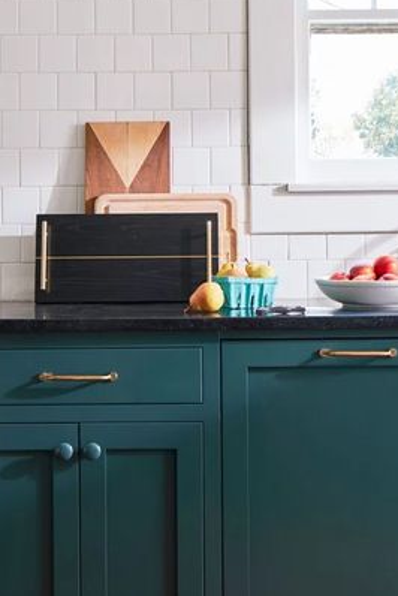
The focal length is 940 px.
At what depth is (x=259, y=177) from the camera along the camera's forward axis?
3.07 metres

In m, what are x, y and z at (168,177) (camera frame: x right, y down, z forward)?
(-0.10, -0.39, 3.07)

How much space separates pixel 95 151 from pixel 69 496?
1170 millimetres

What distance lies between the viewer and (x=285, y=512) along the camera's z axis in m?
2.40

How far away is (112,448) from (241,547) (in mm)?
403

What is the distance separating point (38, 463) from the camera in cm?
244

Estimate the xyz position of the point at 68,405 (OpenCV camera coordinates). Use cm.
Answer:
(-32, 26, 241)

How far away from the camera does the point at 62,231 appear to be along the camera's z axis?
9.79ft

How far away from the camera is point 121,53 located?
3.08m

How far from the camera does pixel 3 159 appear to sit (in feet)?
10.3

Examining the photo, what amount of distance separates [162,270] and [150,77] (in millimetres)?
653

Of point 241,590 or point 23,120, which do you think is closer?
point 241,590

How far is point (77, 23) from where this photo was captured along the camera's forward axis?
3075 mm

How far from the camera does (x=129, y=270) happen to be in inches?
117

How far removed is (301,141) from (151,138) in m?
0.50

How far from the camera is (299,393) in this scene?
238 centimetres

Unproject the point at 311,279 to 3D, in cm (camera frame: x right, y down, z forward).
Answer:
(37, -6, 308)

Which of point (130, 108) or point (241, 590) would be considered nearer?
point (241, 590)

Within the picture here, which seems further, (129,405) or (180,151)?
(180,151)

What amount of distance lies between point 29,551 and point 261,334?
790mm

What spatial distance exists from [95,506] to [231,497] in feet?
1.11
